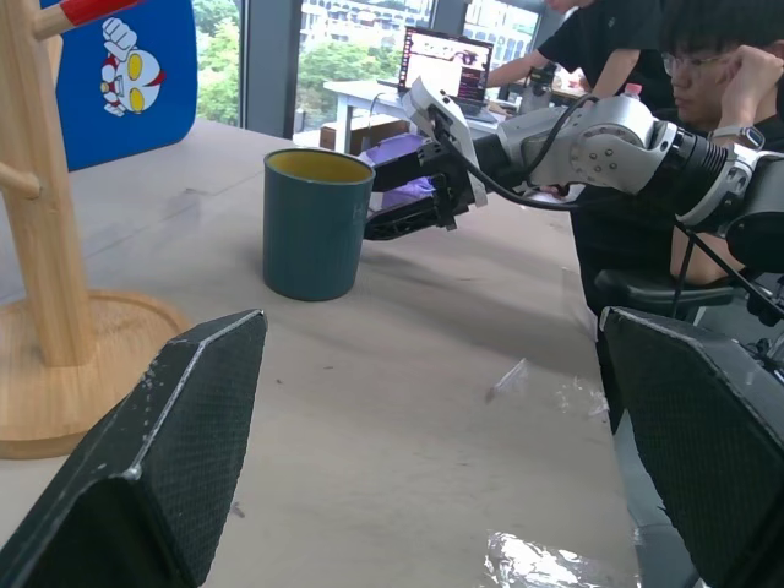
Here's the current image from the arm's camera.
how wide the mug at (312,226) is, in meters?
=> 0.068 m
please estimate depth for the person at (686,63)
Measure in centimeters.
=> 81.4 cm
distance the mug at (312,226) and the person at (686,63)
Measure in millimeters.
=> 825 mm
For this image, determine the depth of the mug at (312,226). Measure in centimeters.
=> 31.3 cm
